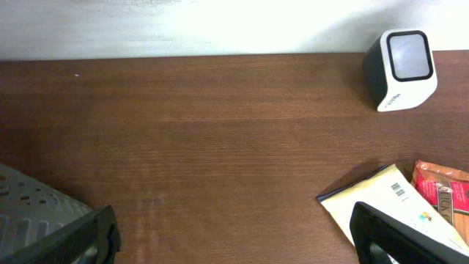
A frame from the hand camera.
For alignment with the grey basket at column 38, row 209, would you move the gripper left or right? Left, no doubt.
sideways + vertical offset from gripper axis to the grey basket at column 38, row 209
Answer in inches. It's 7.1 inches to the left and 3.4 inches down in the gripper's frame.
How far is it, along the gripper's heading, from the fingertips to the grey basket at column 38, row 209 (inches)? Estimated 3.6 inches.
